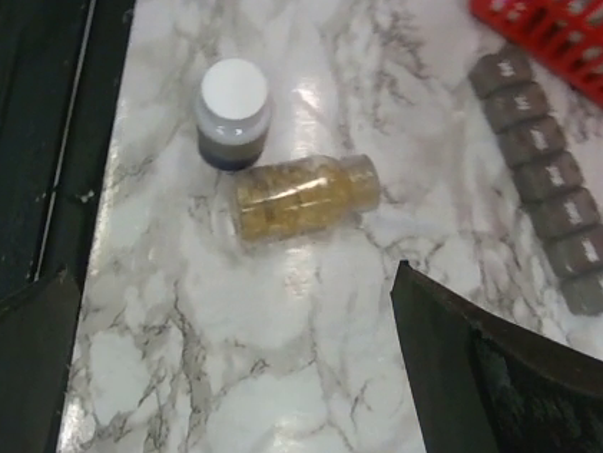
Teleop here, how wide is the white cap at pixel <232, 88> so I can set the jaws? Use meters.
0.04
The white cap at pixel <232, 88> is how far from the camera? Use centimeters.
33
